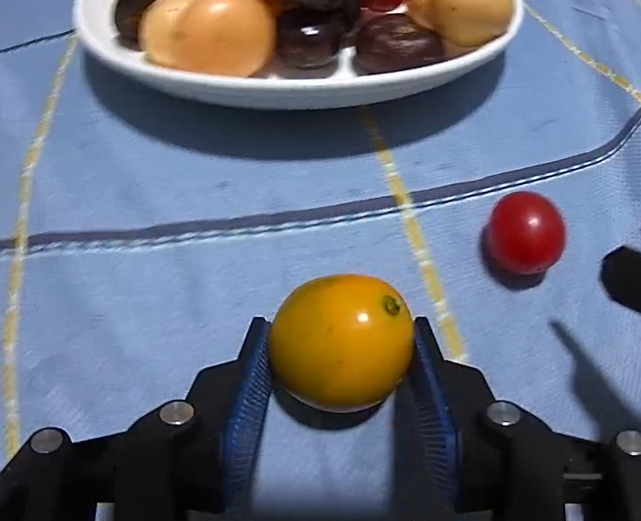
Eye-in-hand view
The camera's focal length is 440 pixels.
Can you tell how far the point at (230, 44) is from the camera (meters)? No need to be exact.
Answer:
0.16 m
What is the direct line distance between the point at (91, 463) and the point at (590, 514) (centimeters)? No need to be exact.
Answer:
10 cm
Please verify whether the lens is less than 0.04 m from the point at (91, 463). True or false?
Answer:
false
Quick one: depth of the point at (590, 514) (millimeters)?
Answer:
63 mm
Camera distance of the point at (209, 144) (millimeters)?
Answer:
178 mm
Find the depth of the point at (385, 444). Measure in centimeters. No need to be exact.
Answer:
13 cm
